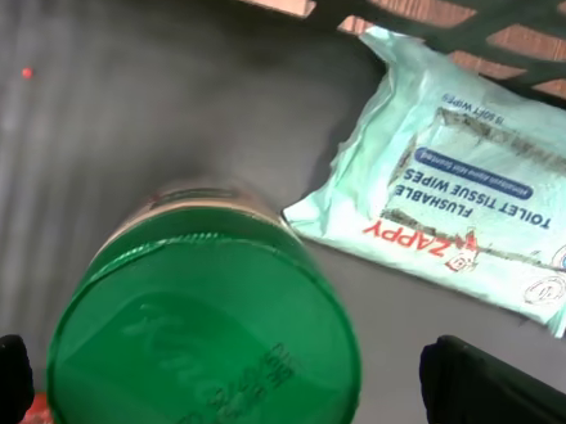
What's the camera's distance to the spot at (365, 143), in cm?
14.1 cm.

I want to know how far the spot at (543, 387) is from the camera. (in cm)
7.4 cm.

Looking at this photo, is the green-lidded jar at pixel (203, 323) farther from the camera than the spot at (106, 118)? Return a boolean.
False

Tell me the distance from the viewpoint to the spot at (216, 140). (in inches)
6.1 in.

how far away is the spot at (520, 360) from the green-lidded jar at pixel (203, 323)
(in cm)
18.0 cm.

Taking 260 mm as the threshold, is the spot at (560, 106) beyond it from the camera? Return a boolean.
False

